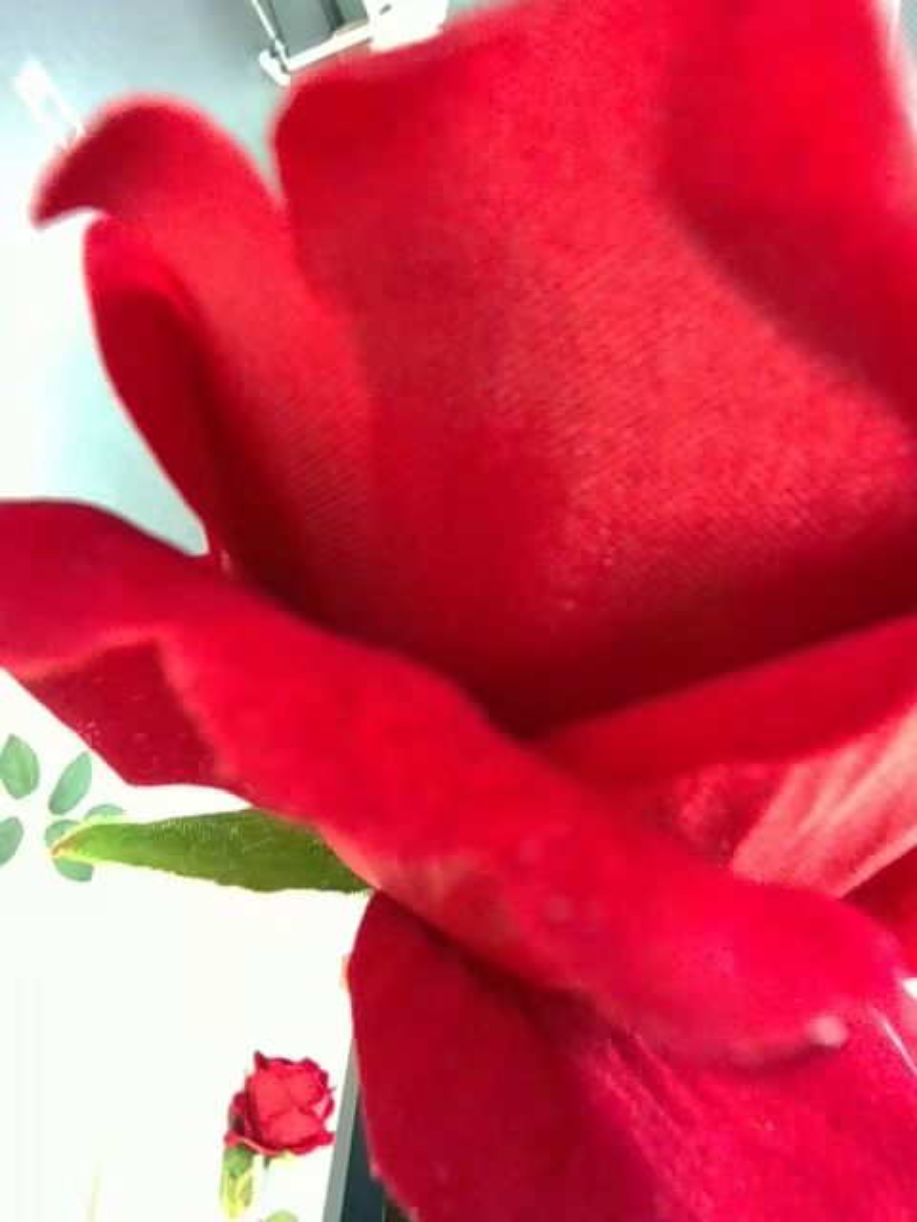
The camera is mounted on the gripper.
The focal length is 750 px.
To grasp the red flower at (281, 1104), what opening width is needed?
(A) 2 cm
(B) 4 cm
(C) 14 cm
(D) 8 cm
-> D
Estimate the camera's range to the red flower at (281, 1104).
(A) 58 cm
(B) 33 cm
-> A
